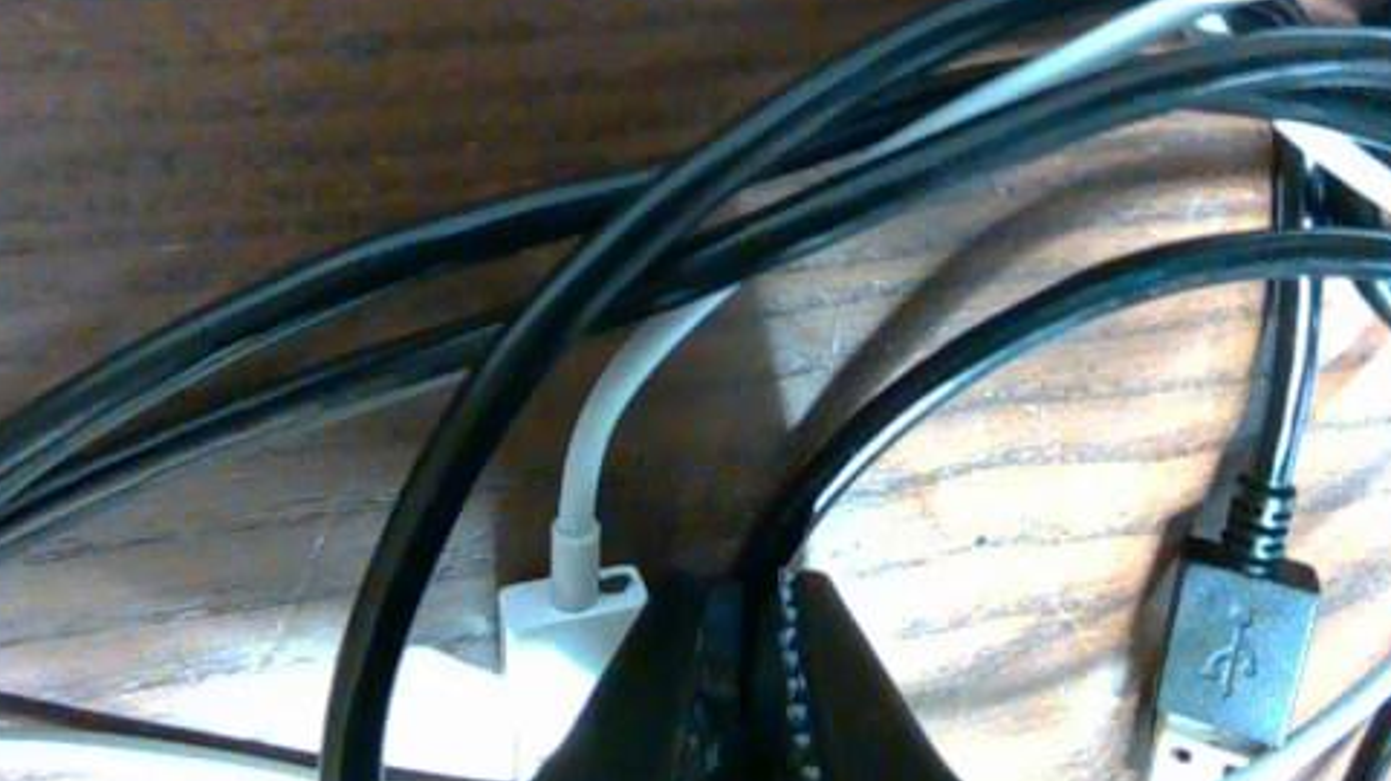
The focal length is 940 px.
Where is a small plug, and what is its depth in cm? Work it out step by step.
Location: (1239, 634)
Endpoints: (1159, 670), (1293, 694)
Span in the image = sqrt((1293 - 1159)^2 + (694 - 670)^2) = 136 px
Actual span: about 1.7 cm
Distance = focal length * actual span / span in the image = 940 * 1.7 / 136 = 11.8 cm
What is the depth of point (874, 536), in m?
0.100
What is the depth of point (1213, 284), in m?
0.092
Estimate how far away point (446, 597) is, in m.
0.087
